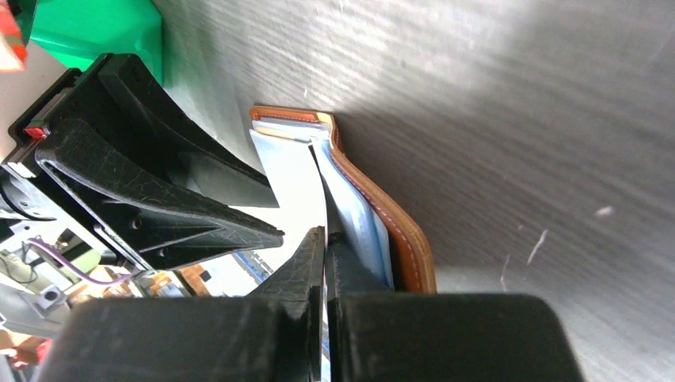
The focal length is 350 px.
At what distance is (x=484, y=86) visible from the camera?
0.09 metres

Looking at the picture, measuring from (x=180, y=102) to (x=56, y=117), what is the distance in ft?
0.48

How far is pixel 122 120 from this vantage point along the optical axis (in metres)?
0.18

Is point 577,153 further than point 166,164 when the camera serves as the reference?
No

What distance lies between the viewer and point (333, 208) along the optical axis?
0.13 m

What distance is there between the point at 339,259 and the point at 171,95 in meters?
0.25

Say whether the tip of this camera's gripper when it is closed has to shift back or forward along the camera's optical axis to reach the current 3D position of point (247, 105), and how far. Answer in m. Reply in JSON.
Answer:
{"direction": "forward", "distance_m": 0.047}

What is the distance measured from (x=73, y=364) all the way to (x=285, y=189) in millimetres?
154

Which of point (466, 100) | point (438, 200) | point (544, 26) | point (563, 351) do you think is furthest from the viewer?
point (438, 200)

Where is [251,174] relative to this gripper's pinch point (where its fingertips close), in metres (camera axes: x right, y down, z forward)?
(-0.048, -0.031, 0.063)

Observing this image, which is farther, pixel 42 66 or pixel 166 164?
pixel 166 164

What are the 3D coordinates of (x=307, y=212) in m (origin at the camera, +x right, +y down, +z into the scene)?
(-0.013, 0.008, 0.175)

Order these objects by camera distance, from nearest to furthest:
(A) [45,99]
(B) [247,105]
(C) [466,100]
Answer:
(C) [466,100]
(A) [45,99]
(B) [247,105]

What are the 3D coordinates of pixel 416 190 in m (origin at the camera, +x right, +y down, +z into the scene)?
(0.032, -0.002, 0.133)

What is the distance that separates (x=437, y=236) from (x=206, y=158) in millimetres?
138

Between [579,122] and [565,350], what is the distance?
2.58 inches

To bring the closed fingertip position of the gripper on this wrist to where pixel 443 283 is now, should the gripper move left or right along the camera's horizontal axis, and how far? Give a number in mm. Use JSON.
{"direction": "right", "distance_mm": 53}

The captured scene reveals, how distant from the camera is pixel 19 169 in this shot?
13.9 centimetres

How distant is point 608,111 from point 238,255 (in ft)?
1.48

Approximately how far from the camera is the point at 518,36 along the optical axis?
77 millimetres

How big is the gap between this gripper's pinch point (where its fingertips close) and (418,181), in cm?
4.6

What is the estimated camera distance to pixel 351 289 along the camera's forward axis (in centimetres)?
8.2

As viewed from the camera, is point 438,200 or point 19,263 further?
point 19,263

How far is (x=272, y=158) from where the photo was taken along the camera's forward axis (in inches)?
6.91

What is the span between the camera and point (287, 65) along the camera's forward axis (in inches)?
5.79

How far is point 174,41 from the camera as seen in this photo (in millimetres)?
221

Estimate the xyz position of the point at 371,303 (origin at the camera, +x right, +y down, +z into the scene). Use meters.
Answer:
(0.004, 0.011, 0.034)
